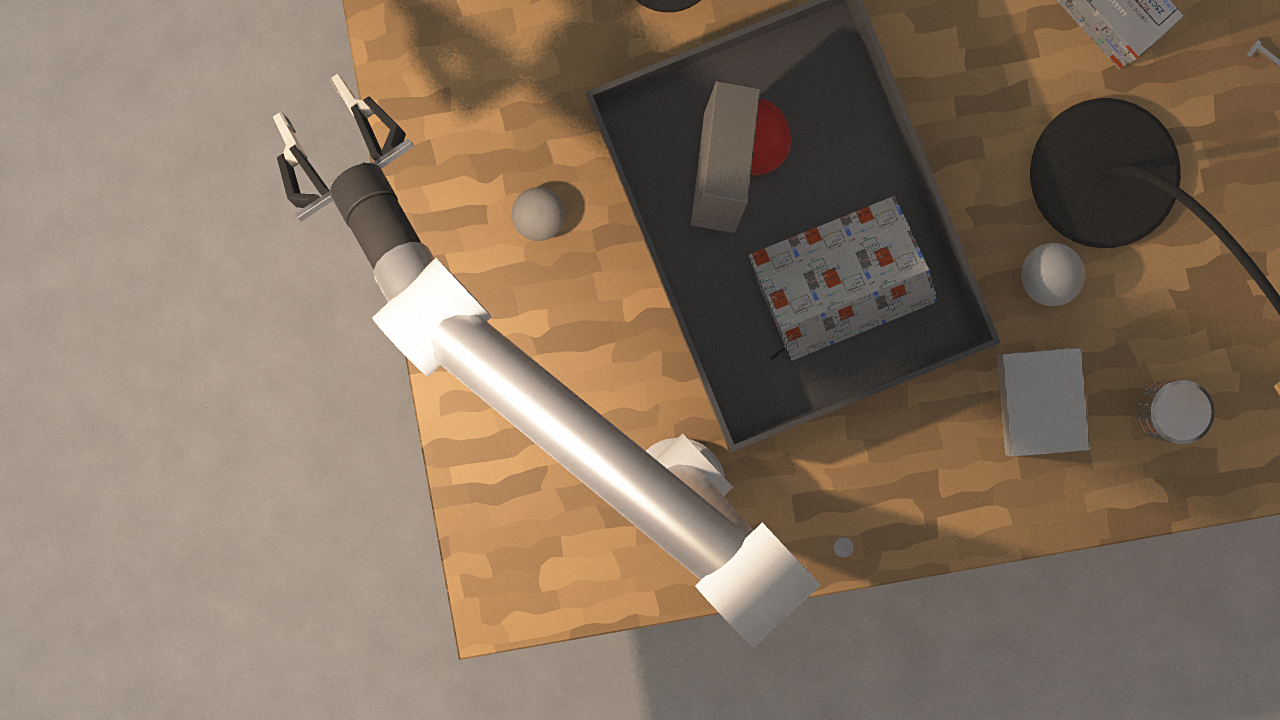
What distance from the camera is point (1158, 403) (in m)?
3.95

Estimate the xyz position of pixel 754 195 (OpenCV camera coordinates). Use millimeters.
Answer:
(121, -174, 4066)

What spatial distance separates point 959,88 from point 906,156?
0.301 feet

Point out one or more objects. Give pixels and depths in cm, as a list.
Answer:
- can [1175,411]: 394.6 cm
- block [725,157]: 388.4 cm

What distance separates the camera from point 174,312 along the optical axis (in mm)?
4674

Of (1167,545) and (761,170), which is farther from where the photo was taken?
(1167,545)

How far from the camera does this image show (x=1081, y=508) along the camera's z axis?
406.9cm

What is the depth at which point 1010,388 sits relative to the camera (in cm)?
399.9

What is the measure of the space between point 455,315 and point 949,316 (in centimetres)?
69.5

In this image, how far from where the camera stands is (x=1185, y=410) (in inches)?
155.37

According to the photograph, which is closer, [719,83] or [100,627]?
[719,83]

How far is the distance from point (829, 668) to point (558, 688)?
0.33 metres

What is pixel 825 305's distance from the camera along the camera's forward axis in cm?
396.1

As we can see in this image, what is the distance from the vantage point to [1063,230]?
4052 mm

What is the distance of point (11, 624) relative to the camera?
15.334 feet

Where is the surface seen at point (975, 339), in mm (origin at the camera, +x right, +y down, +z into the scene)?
(356, -22, 4066)

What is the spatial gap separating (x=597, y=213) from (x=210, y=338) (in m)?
0.78
